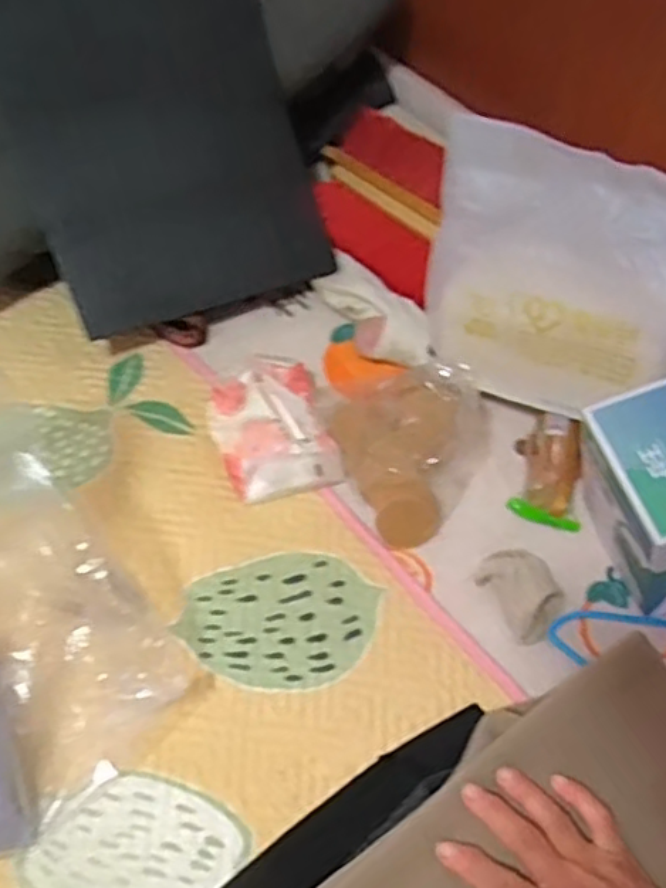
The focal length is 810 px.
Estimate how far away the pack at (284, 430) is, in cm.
70.6
